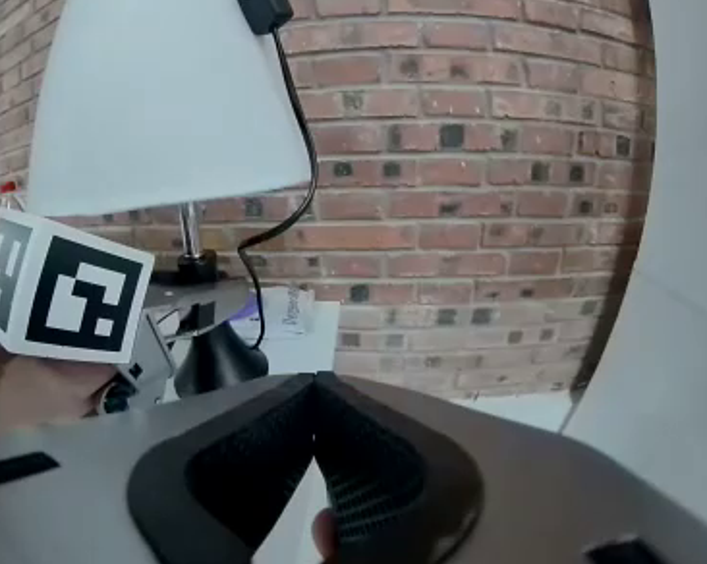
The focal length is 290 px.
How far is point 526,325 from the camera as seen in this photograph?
0.60 meters

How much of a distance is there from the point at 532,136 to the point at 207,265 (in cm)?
53.3

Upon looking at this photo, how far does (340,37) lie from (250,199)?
320mm

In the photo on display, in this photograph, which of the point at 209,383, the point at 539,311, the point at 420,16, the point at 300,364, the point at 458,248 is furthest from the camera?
the point at 539,311

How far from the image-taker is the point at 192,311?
0.20 m

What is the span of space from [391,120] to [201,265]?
37.2 cm

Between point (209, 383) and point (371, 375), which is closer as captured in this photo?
point (209, 383)

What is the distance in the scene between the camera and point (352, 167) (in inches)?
18.14

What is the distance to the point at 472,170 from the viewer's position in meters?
0.46

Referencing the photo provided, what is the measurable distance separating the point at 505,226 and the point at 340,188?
12.08 inches

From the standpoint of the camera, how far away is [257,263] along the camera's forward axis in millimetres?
546

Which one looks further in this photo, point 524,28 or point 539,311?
point 539,311

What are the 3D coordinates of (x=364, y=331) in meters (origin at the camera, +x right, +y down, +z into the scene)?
(0.022, 0.102, 0.612)

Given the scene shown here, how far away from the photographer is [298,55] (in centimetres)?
37.5

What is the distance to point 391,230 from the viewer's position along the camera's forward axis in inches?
20.14

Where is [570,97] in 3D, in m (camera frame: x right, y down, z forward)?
(0.396, -0.302, 0.395)

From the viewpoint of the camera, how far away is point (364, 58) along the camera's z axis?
1.242 ft

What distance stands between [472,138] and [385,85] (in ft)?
0.55

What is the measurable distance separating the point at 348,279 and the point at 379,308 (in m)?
0.09

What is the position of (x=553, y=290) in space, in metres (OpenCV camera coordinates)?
(0.417, 0.030, 0.566)

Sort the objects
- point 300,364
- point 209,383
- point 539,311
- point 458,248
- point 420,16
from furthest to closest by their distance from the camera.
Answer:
1. point 539,311
2. point 458,248
3. point 420,16
4. point 300,364
5. point 209,383

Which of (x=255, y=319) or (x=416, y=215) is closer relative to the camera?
(x=255, y=319)

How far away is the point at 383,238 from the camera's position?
0.52m
